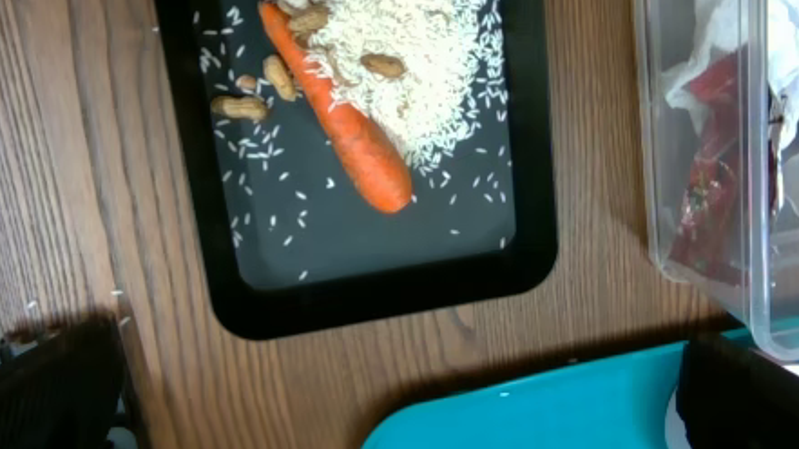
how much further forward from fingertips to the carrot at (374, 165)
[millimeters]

204 millimeters

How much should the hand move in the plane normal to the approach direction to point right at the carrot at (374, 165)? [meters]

left by 0.015 meters; down by 0.074 meters

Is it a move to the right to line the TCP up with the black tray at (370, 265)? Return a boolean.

false

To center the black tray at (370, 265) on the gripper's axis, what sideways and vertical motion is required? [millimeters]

left by 19 millimeters; down by 142 millimeters

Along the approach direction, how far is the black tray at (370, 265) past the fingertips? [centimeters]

20.9 centimeters

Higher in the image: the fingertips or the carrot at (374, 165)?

the carrot at (374, 165)

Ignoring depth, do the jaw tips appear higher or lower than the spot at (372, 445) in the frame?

higher

